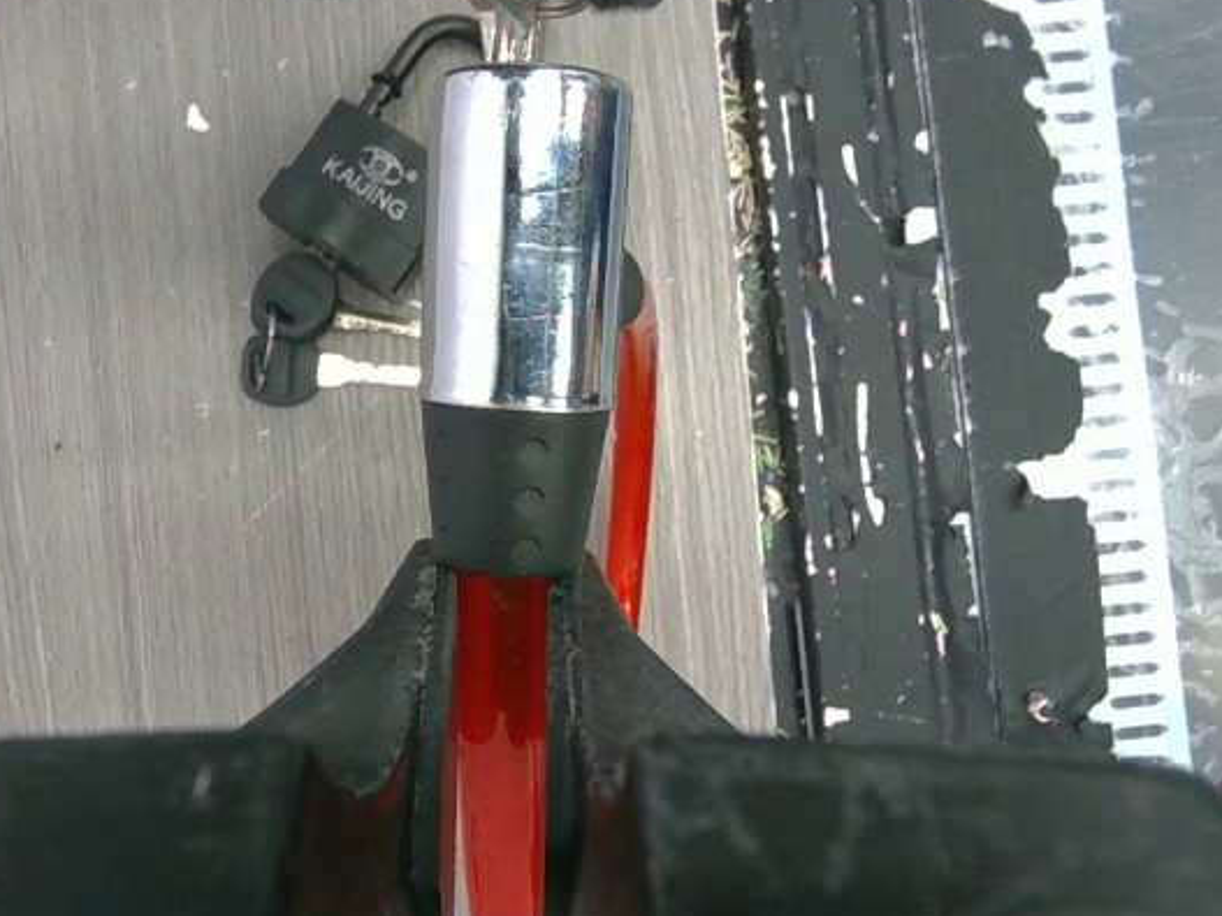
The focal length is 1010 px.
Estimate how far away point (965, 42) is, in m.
0.356
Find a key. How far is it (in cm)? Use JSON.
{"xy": [293, 295], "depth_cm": 34.0}
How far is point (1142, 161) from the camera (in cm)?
35.3
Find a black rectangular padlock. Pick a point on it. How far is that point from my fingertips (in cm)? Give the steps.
Where the fingertips would meet: pixel (490, 574), depth ≈ 14.9 cm
Black rectangular padlock: pixel (346, 193), depth ≈ 33.4 cm
Ahead = object depth - fingertip depth = 33.4 - 14.9 = 18.5 cm
Right of the fingertips ≈ -5.1 cm
Down from the fingertips ≈ -10.4 cm
Straight-line distance = √(ahead² + right² + down²) = √(18.5² + (-5.1)² + (-10.4)²) = 21.8 cm
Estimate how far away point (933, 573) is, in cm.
35.4
